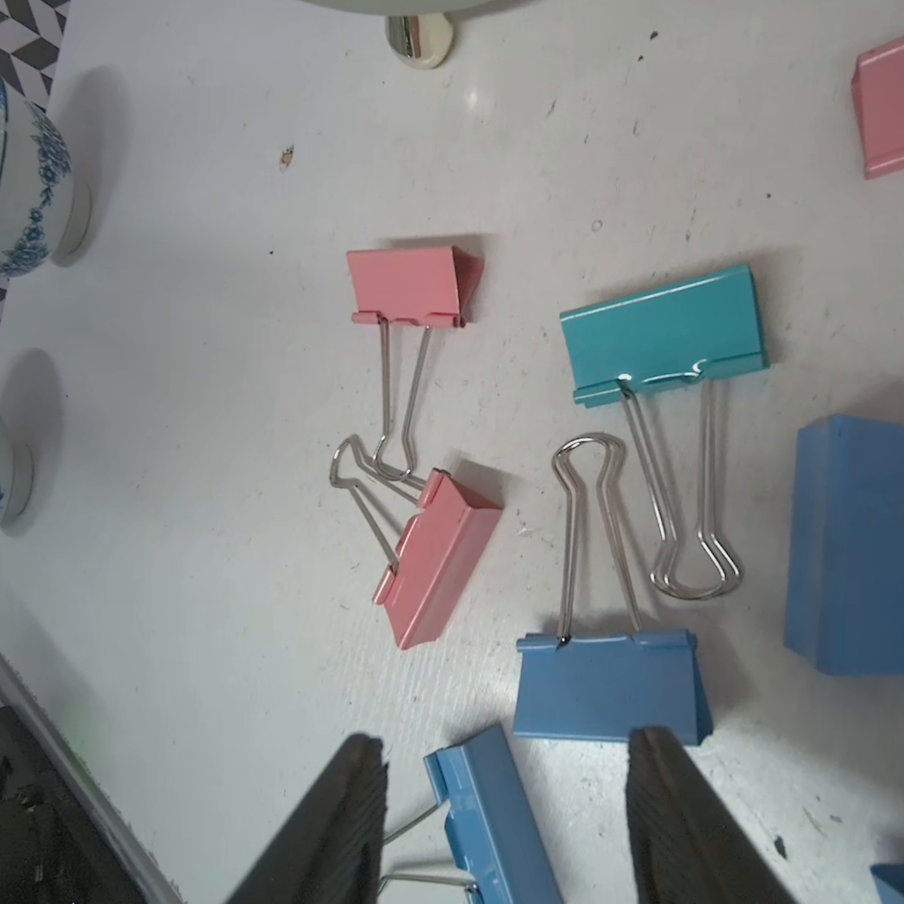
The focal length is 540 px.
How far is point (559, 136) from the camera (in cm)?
17.3
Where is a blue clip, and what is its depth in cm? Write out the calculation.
Position in the image: (483, 823)
Opposite edges: (448, 842), (531, 812)
Size in the image = sqrt((531 - 448)**2 + (842 - 812)**2) = 88 px
Physical size ~ 2.5 cm
Depth = focal length * physical size / size in the image = 540 * 2.5 / 88 = 15.3 cm
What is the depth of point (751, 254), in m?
0.140
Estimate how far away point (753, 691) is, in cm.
13.1
